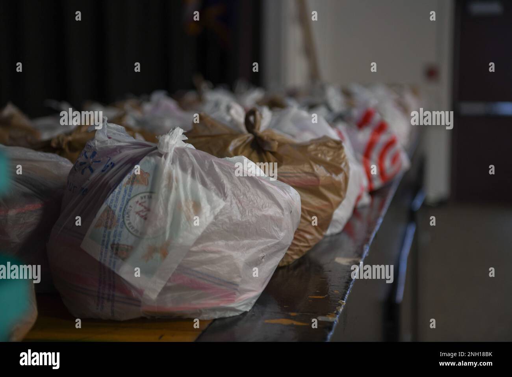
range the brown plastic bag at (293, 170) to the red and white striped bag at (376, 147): 0.8 metres
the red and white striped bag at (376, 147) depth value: 2.3 metres
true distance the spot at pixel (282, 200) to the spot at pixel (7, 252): 0.4 metres
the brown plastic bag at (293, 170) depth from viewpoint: 1.5 metres
